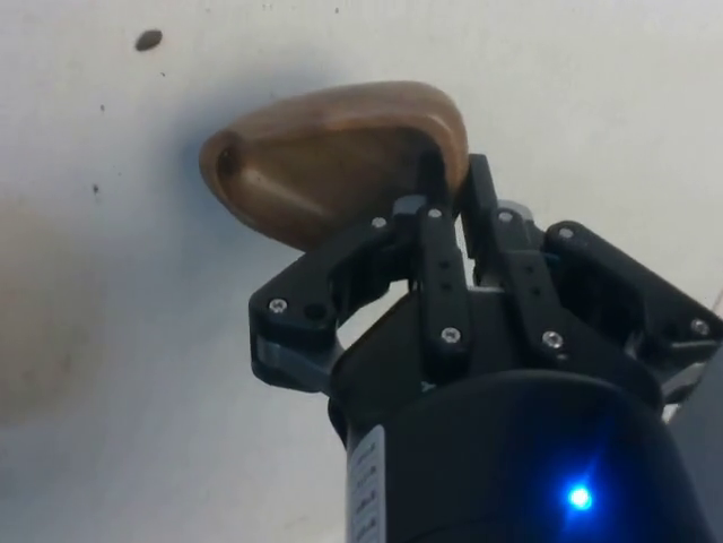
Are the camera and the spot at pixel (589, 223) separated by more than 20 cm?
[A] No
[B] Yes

[B]

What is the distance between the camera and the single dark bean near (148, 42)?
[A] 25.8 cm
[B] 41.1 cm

[A]

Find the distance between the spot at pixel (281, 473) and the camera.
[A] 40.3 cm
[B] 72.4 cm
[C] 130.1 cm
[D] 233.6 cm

[A]

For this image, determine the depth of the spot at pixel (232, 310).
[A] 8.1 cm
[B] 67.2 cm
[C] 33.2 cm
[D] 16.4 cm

[C]

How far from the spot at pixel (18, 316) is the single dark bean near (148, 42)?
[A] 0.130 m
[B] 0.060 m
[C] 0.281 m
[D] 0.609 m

[A]

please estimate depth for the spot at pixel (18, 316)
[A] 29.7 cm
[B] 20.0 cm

[A]

